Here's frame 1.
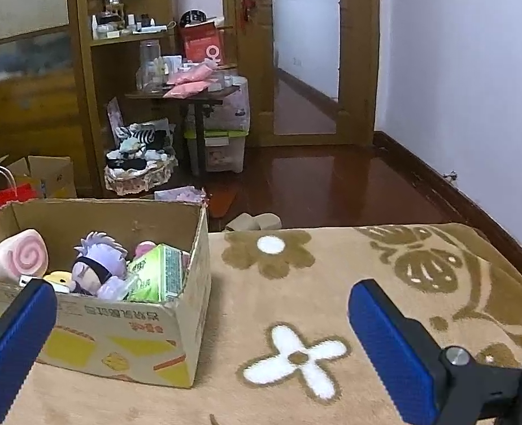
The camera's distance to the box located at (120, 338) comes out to 9.4 inches.
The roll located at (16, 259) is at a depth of 11.1 inches.
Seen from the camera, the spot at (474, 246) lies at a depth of 18.7 inches.
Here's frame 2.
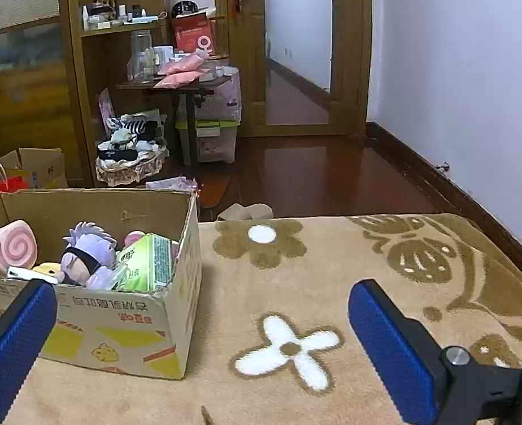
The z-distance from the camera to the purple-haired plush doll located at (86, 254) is 12.0 inches.
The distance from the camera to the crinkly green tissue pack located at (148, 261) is 10.1 inches.
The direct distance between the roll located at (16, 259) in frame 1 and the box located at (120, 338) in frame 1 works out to 5.9 inches.
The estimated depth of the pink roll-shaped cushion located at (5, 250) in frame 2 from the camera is 10.8 inches.
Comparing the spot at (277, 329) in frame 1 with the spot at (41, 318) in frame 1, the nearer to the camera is the spot at (41, 318) in frame 1.
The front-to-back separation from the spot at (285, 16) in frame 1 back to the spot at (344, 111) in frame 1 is 11.2 inches.
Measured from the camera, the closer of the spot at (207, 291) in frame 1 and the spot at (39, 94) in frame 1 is the spot at (207, 291) in frame 1.
